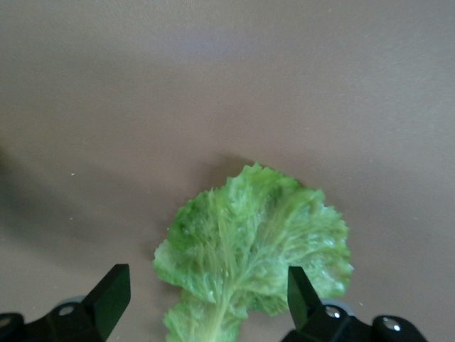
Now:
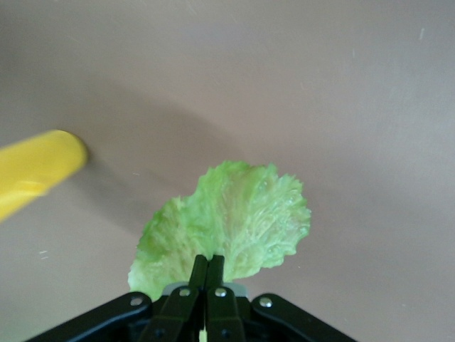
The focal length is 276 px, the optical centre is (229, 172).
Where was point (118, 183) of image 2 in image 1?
[43, 192]
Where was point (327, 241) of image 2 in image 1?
[408, 254]
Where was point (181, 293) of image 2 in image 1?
on the gripper
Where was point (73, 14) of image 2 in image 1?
out of view
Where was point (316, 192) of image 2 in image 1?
[383, 169]
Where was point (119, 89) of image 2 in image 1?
[15, 16]
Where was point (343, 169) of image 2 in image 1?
[431, 121]
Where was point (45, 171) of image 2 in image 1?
out of view
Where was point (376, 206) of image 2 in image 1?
out of view
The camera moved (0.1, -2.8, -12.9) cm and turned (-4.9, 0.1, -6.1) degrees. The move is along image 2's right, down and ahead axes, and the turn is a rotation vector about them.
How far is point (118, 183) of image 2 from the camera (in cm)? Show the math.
Same point in image 1: (43, 192)
Lens distortion: small
Without the rotation = (43, 192) rotated by (4.9, -0.1, 6.1) degrees = (42, 148)
Shift in x = 42 - 118 = -76 px
Pixels from centre = 42 - 229 = -187 px
Depth = (focal length * move right - pixels from centre * move ahead) / shift = (276 * 0.1 - (-187) * (-12.9)) / (-76) = (27.6 - 2412.3) / (-76) = -2384.7 / (-76) = 31.4 cm
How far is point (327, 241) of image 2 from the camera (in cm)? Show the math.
Same point in image 1: (408, 254)
Lens distortion: small
Without the rotation = (408, 254) rotated by (4.9, -0.1, 6.1) degrees = (395, 247)
Shift in x = 395 - 327 = 68 px
Pixels from centre = 395 - 229 = 166 px
Depth = (focal length * move right - pixels from centre * move ahead) / shift = (276 * 0.1 - 166 * (-12.9)) / 68 = (27.6 - (-2141.4)) / 68 = 2169 / 68 = 31.9 cm
